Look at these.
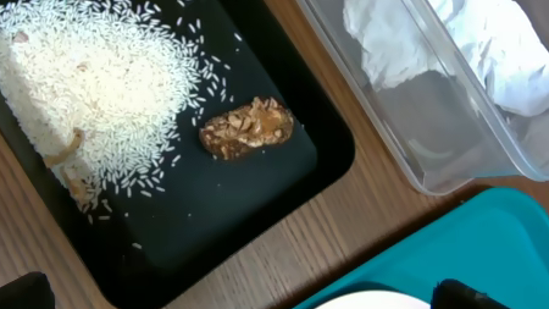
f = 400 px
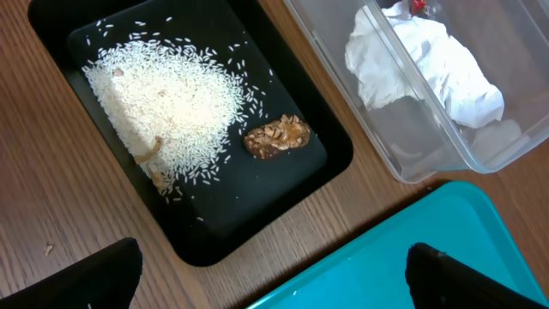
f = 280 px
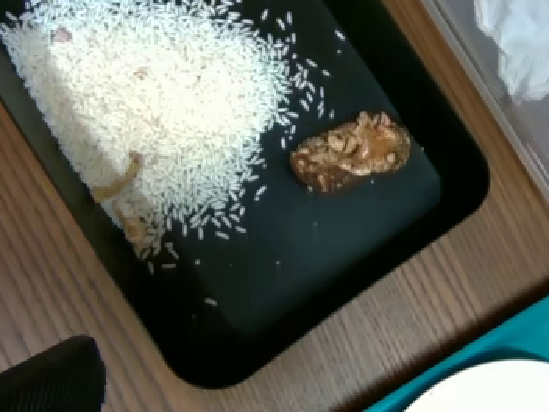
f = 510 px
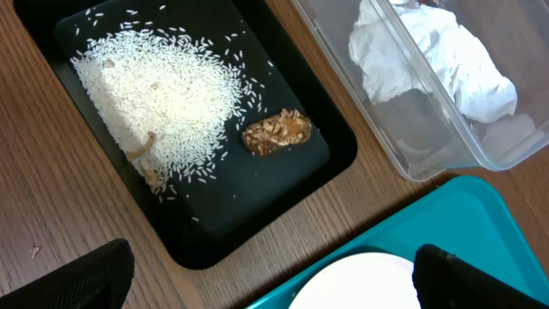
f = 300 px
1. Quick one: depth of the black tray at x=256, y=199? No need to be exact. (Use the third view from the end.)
Roughly 0.28m
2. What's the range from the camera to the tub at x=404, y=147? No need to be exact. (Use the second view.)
Roughly 0.30m
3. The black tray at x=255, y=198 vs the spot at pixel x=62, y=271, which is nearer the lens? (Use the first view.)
The spot at pixel x=62, y=271
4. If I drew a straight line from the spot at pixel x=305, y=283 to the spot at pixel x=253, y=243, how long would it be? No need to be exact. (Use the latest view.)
Roughly 0.06m
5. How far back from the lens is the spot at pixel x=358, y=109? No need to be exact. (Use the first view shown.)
Roughly 0.32m
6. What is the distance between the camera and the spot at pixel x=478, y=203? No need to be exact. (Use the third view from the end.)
Roughly 0.32m
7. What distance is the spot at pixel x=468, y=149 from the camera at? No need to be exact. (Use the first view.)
Roughly 0.26m
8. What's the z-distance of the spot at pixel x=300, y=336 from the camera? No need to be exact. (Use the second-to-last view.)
Roughly 0.26m
